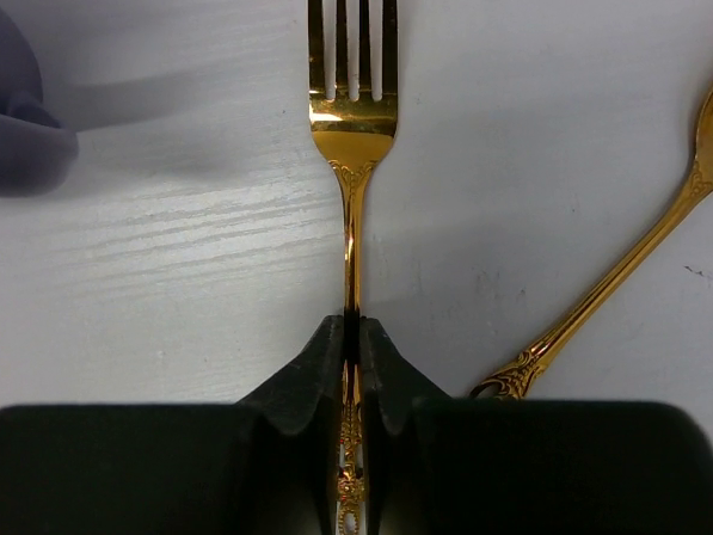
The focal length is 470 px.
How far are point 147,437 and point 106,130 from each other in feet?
0.45

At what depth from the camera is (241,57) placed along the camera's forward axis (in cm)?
14.0

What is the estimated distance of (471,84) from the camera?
140 millimetres

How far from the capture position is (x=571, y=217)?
14.5 centimetres

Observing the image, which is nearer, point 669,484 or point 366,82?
point 669,484

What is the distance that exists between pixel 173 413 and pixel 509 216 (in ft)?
0.42

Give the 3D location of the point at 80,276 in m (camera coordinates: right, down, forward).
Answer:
(-0.089, 0.003, 0.149)

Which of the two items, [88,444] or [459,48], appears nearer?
[88,444]

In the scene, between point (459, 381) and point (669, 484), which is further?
point (459, 381)

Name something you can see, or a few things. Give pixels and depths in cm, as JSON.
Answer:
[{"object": "gold fork", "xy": [352, 155], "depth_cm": 14.1}, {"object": "gold spoon", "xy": [619, 276], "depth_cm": 14.5}]

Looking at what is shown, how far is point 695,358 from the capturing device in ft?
0.49

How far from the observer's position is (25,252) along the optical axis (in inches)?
5.85

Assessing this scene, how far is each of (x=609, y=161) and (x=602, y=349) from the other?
2.31 inches

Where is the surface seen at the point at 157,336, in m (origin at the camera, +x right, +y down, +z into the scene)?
(-0.065, 0.022, 0.152)

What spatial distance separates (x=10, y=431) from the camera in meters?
0.03

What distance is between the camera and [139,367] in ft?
0.50

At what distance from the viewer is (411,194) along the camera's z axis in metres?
0.14

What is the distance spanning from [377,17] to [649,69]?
82 millimetres
